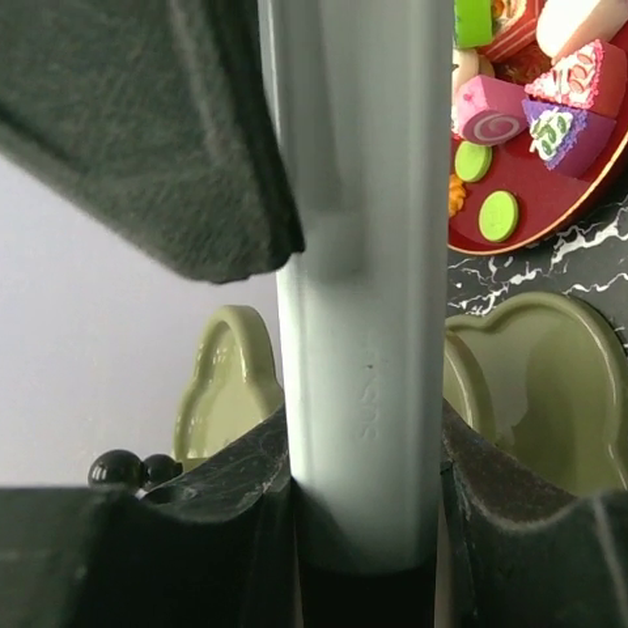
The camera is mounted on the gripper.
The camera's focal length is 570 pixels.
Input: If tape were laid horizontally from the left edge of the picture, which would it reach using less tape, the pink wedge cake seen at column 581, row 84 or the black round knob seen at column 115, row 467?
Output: the black round knob
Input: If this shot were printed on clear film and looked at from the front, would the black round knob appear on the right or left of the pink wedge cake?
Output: left
